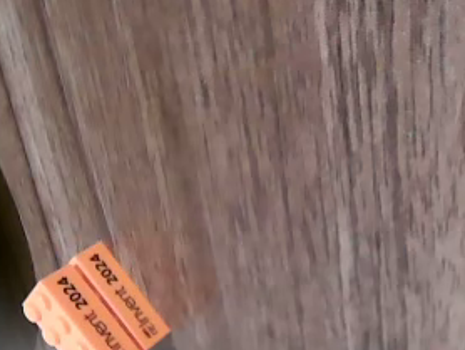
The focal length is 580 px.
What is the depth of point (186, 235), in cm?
15.3
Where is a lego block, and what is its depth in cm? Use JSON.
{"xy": [74, 320], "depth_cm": 16.0}
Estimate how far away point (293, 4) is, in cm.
10.8
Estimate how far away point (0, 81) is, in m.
0.173
